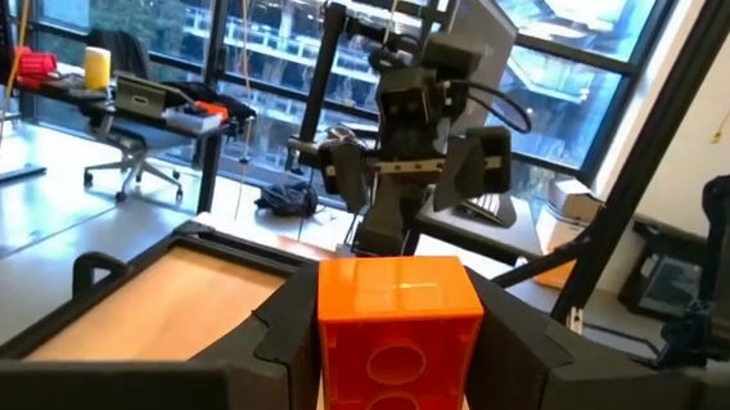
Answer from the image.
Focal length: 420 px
**Which has the larger distance to the camera, the spot at (530, 85) or the spot at (699, 3)?**
the spot at (530, 85)

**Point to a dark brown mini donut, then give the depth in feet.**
This image doesn't seem to have a dark brown mini donut in it.

**Guess how far the orange-red brick is from the lens.**
roughly 0.3 feet

**how far is it the spot at (225, 26) to the spot at (485, 348)**
roughly 12.3 feet

